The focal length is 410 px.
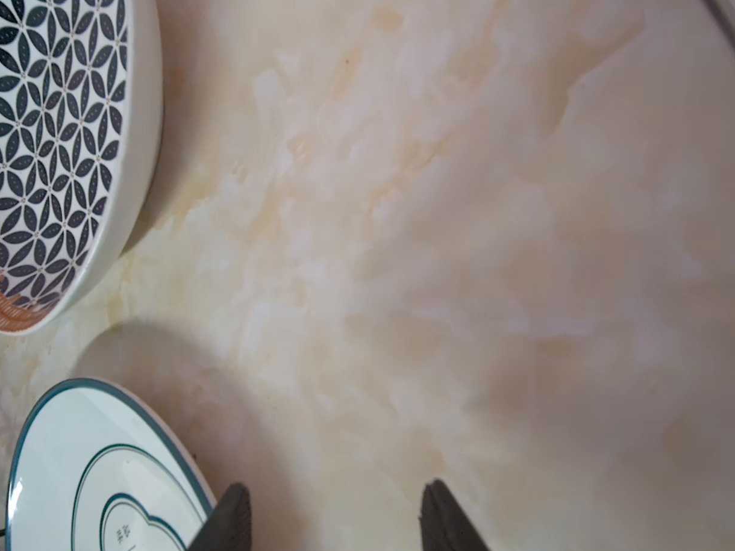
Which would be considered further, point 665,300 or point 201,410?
point 201,410

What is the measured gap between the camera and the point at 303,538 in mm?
149

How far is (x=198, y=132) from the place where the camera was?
0.170 m

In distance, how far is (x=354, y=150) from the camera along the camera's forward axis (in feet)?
0.450

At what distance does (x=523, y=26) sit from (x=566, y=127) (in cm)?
2.9

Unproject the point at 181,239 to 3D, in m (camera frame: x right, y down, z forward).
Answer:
(-0.085, -0.015, 0.177)

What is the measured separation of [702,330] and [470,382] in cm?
5.4

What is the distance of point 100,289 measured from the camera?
20.8 cm

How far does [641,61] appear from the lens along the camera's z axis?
0.103 meters

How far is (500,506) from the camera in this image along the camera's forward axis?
118 mm

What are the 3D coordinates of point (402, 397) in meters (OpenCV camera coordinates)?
(0.011, 0.037, 0.132)

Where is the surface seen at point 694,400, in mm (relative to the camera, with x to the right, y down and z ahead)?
(74, 27, 100)

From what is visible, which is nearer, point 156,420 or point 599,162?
point 599,162

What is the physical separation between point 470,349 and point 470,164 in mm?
50

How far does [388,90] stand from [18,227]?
23.3 centimetres

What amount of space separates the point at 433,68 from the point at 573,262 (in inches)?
2.62

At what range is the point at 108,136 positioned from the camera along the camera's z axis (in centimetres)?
18.9

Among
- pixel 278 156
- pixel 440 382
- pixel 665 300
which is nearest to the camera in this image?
pixel 665 300

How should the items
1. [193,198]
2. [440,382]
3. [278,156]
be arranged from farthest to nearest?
[193,198] > [278,156] > [440,382]

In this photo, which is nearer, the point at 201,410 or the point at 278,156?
the point at 278,156

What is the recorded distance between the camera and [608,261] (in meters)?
0.107

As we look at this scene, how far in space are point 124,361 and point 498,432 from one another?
18.3cm

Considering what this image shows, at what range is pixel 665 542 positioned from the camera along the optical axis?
10.2 centimetres
